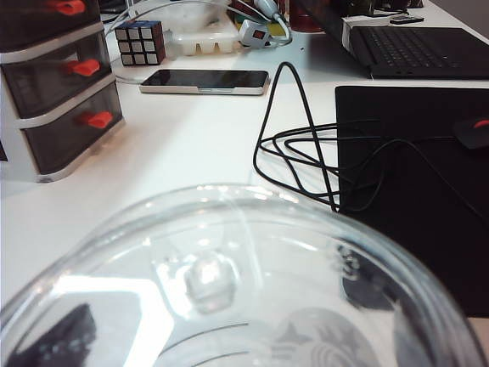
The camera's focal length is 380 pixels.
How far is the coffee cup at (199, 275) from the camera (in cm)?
22.2
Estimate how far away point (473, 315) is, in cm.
19.9
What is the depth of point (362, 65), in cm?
54.7
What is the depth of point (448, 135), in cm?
37.7
